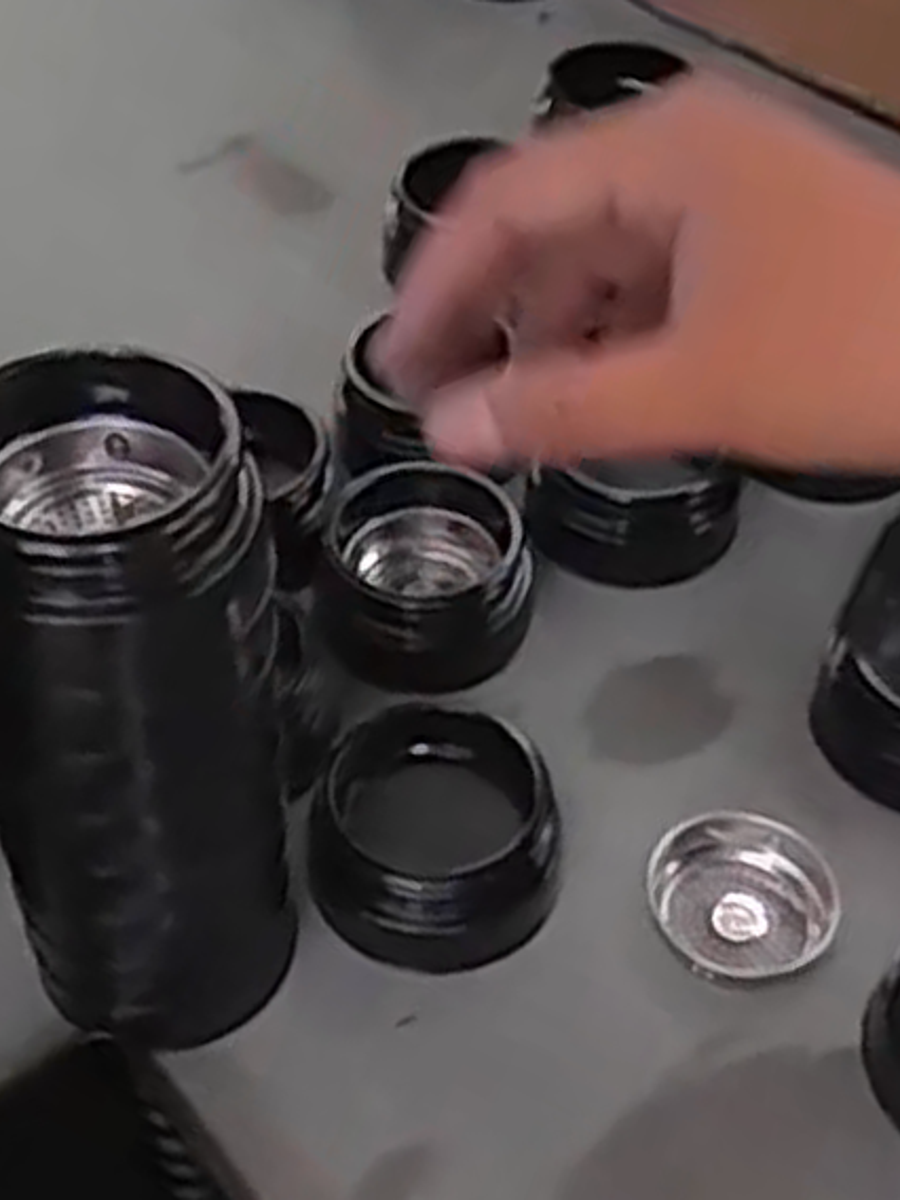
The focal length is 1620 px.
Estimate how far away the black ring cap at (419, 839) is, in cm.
41.6
